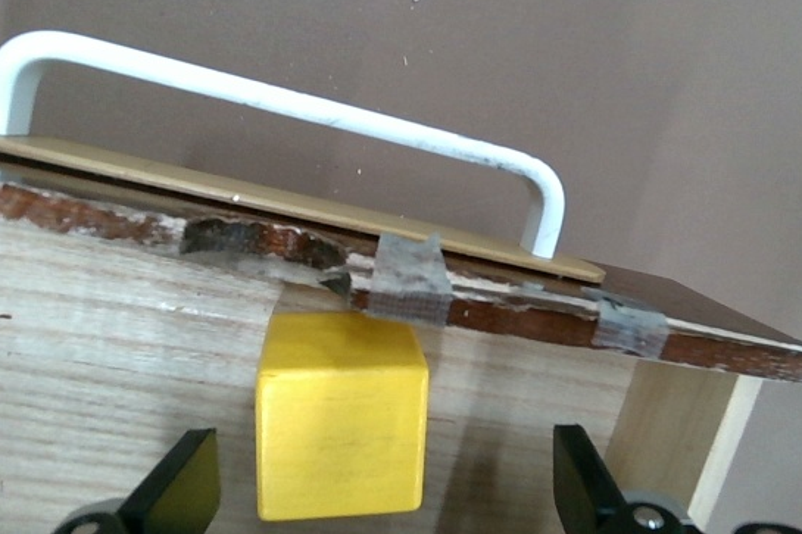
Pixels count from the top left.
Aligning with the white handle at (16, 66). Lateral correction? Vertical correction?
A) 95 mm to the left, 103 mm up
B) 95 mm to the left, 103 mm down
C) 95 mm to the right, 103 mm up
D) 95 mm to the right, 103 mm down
A
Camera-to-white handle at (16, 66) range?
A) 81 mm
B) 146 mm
B
